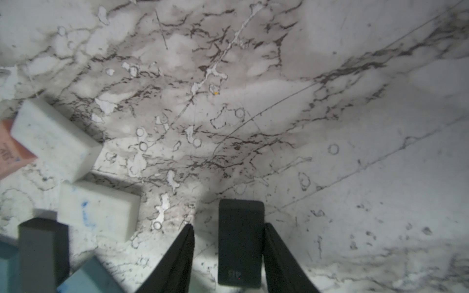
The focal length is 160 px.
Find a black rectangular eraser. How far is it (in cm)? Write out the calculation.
Pixel: (240, 214)
Endpoints: (218, 242), (262, 244)
Size in the image = √((262 − 218)² + (244 − 242)²) = 44 px
Actual size ≈ 2.4 cm
Distance from the camera = focal length × actual size ÷ size in the image = 160 × 2.4 ÷ 44 = 8.7 cm
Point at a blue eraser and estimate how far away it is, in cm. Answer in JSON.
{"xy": [91, 280], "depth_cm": 10.2}
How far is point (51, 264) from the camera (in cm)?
10.3
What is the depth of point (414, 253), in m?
0.092
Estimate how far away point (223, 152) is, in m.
0.095
